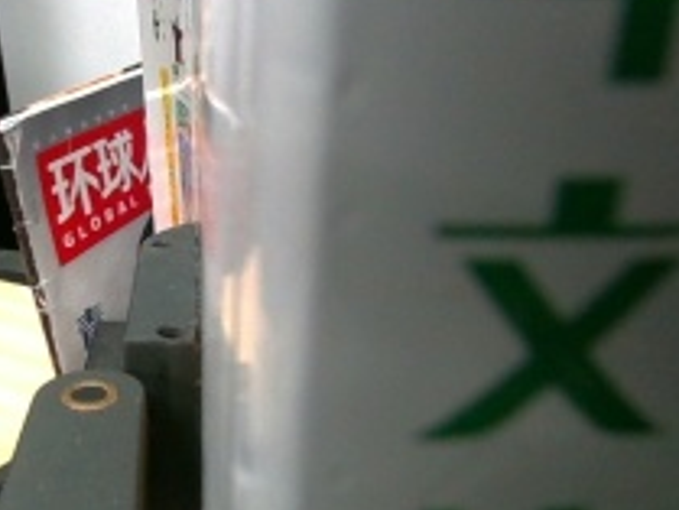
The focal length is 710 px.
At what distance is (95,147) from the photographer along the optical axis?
0.961 ft

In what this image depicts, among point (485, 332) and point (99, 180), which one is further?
point (99, 180)

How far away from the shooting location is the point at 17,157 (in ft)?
0.805

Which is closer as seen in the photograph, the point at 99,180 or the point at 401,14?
the point at 401,14

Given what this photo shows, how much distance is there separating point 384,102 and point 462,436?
23 mm

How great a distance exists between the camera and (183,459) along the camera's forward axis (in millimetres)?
91

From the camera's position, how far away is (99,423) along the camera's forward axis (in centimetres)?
7.6

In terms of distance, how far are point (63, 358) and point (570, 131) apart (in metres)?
0.270

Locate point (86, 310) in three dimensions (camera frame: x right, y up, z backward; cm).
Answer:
(-10.9, -2.4, -29.1)

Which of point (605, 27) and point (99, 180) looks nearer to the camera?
point (605, 27)

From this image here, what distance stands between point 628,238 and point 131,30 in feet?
5.746

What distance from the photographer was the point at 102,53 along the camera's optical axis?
168.3cm

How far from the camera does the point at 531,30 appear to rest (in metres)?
0.042

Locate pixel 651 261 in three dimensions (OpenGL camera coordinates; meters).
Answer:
(0.018, 0.000, -0.047)

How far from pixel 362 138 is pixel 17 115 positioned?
0.807 feet

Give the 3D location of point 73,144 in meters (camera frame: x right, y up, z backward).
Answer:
(-0.110, 0.046, -0.277)

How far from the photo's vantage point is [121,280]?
0.315m

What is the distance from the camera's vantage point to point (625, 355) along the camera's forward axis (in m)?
0.049

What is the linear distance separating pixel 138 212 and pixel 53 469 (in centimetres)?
27.1

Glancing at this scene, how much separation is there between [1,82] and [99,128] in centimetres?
146.7

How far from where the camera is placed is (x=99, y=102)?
0.293m
